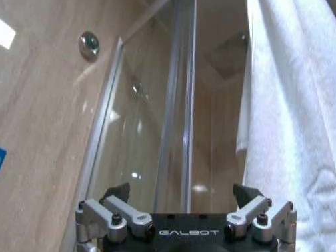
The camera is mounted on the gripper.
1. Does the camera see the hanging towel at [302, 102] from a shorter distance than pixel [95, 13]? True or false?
True
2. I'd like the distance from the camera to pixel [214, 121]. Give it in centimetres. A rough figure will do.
Estimated at 161 cm.
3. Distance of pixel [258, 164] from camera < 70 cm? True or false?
True
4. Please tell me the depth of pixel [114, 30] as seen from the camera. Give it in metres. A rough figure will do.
I'd say 1.11 m.
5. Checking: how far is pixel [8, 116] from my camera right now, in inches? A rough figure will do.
The depth is 27 in.
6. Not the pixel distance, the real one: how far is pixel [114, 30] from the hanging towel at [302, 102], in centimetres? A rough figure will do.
My estimate is 96 cm.
